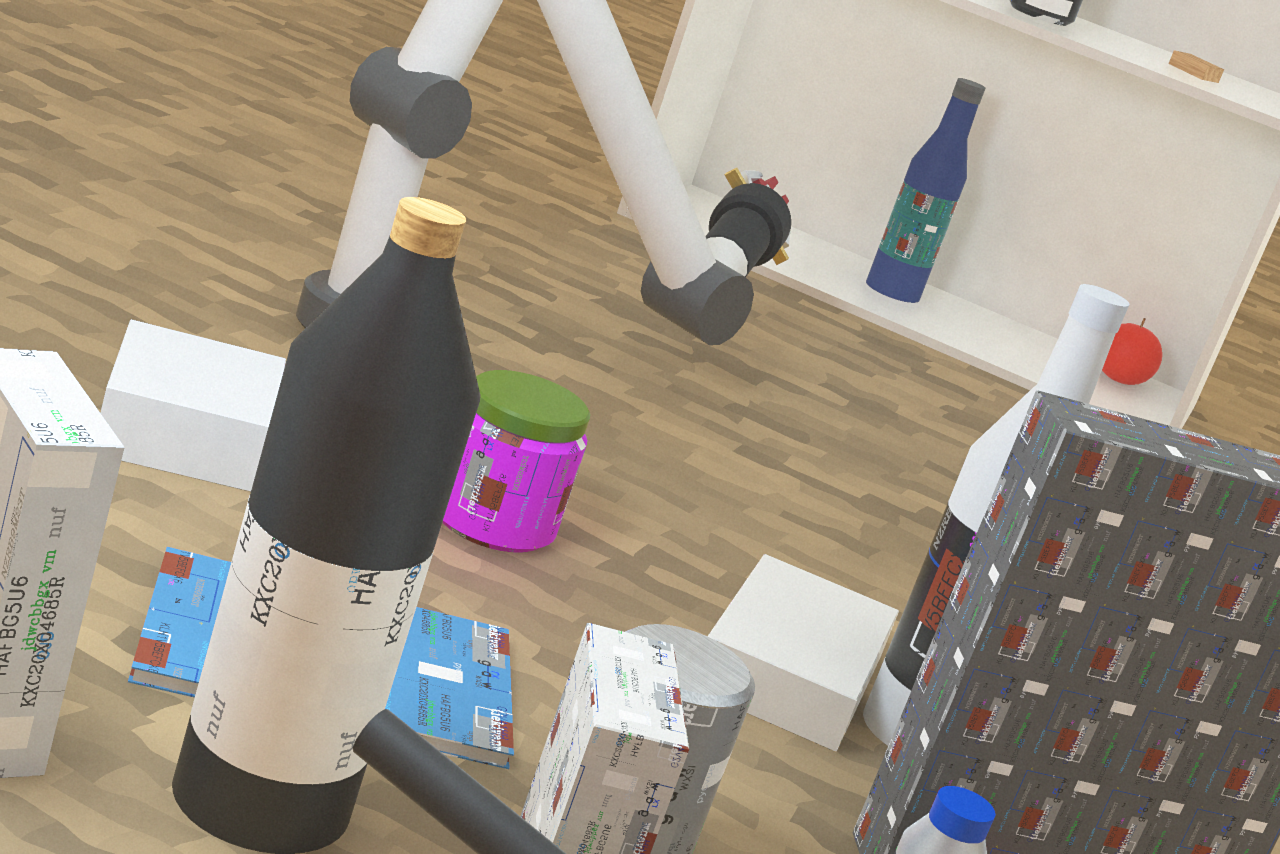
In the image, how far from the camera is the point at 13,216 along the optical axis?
162.5 cm

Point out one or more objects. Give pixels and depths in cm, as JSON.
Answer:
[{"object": "box", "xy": [191, 404], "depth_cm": 129.4}]

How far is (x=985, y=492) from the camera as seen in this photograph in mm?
1215

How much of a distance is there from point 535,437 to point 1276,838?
1.646 feet

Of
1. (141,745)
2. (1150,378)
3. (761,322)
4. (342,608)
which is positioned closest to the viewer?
(342,608)

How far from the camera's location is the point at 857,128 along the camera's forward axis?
225.2 centimetres

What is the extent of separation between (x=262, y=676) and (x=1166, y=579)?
17.81 inches

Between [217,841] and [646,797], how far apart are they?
233mm

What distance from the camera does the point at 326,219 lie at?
6.091ft

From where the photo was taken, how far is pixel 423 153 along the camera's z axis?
1544 millimetres

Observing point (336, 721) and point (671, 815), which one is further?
point (671, 815)

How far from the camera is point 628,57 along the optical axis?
1599mm

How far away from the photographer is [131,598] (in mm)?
1153

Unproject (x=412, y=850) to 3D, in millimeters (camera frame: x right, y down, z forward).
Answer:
(-111, 206, 1018)

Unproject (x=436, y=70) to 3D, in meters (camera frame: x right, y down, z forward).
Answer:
(-0.149, -0.262, 1.533)

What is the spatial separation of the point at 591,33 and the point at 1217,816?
75.9 centimetres

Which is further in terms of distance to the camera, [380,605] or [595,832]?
[380,605]

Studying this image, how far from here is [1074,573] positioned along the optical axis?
105.0 cm
